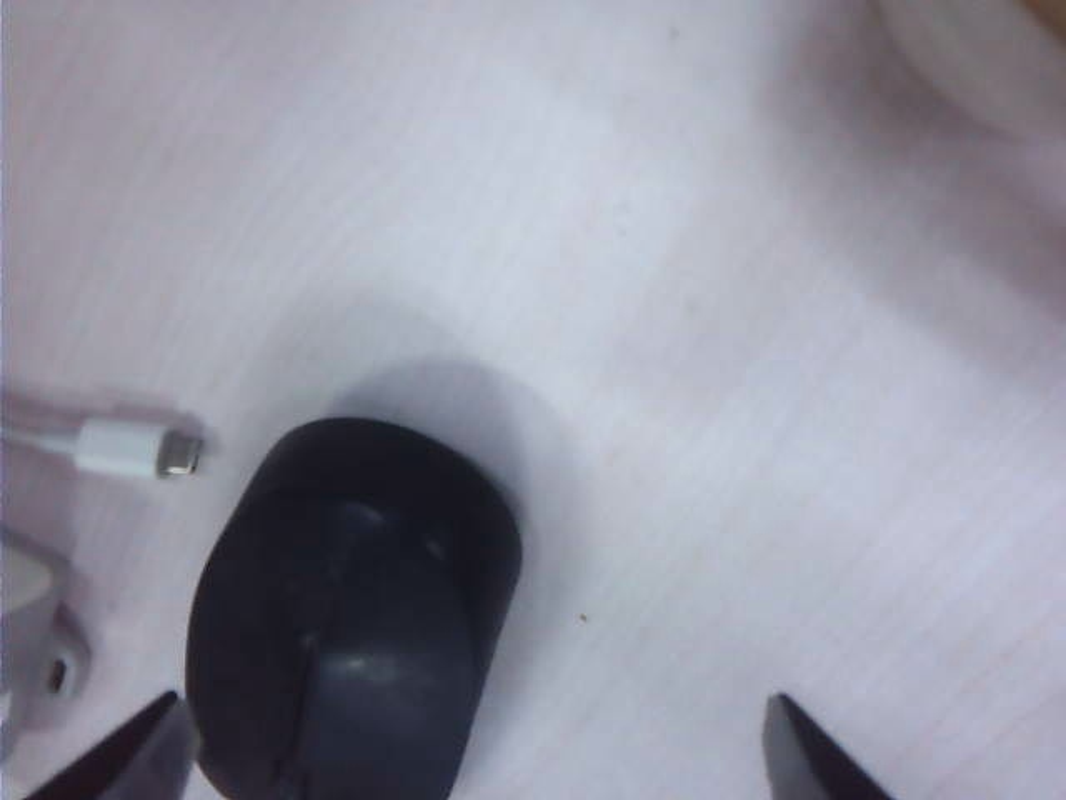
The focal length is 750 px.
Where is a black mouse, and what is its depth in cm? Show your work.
Pixel: (360, 574)
Opposite edges: (202, 577), (488, 666)
Apparent size = √((488 - 202)² + (666 - 577)²) = 300 px
Actual size ≈ 5.9 cm
Depth = focal length × actual size / apparent size = 750 × 5.9 / 300 = 14.8 cm
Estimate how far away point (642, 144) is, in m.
0.148
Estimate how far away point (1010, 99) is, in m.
0.126
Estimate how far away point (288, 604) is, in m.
0.142
